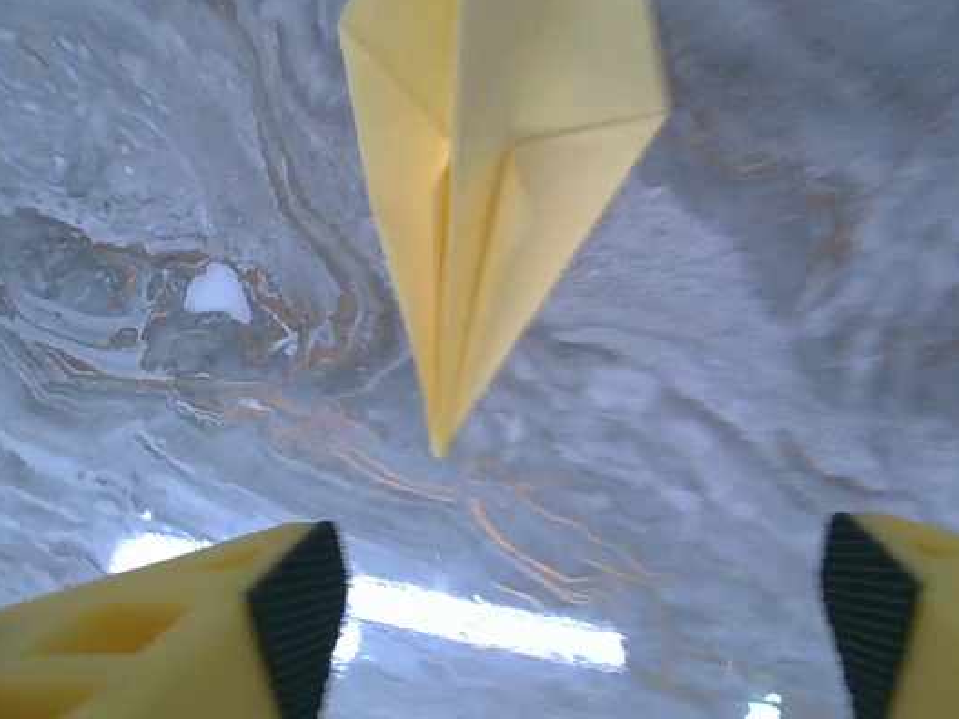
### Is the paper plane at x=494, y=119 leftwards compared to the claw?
yes

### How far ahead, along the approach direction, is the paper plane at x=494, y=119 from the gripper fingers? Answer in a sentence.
Ignoring sideways offset, the paper plane at x=494, y=119 is ahead of the fingertips along the approach axis by 152 millimeters.

